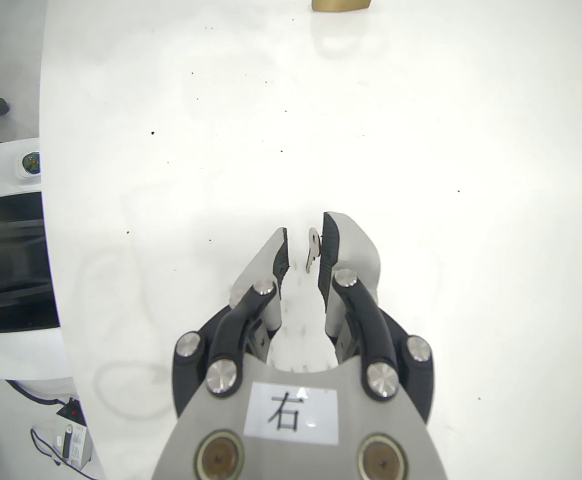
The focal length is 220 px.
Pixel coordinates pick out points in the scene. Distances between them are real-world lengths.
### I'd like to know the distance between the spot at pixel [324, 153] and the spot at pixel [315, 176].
0.7 in.

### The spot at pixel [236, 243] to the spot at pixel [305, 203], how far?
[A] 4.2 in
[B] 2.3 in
B

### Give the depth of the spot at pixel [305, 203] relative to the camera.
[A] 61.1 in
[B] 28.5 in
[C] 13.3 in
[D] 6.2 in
D

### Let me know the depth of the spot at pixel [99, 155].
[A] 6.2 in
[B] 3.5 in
A

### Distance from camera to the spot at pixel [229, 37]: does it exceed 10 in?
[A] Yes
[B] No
B

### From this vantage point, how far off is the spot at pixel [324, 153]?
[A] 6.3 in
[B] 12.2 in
A

